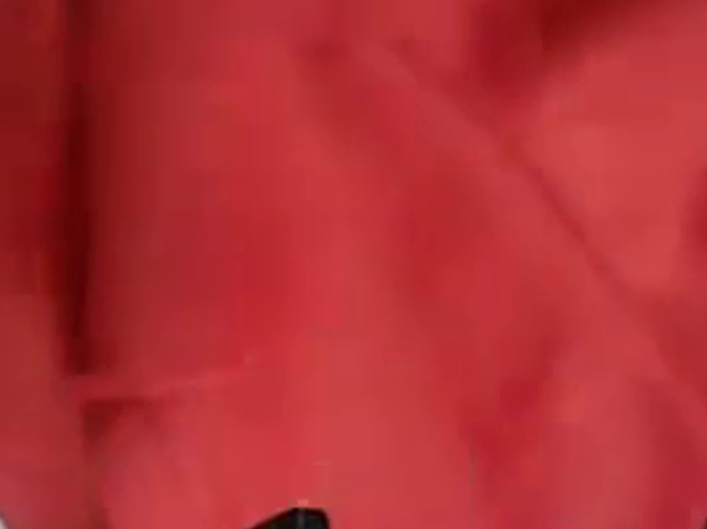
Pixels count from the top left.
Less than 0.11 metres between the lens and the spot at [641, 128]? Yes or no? No
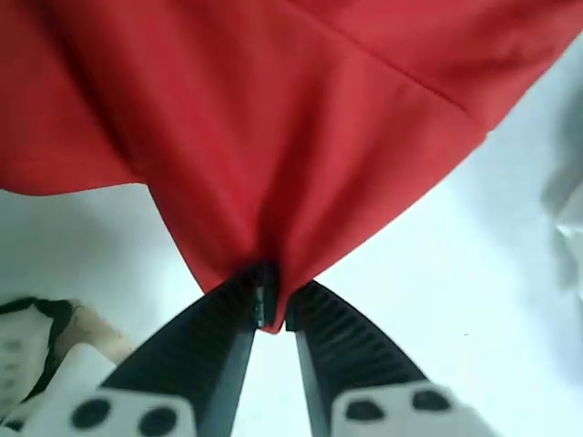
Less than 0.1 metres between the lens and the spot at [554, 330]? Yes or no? No
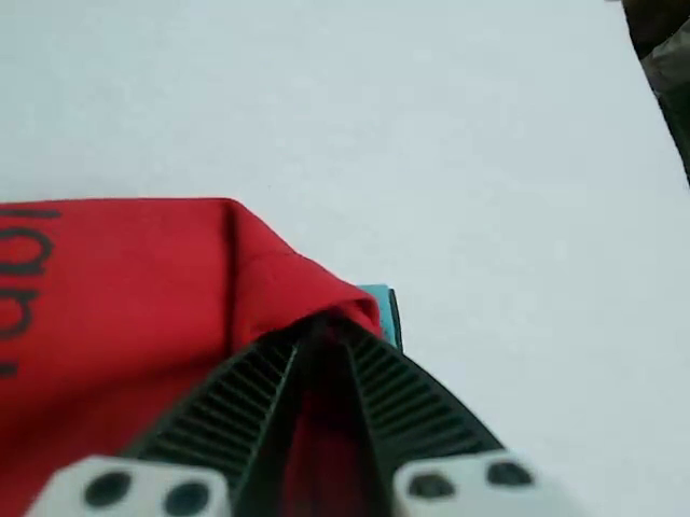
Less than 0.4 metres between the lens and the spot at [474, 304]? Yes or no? Yes
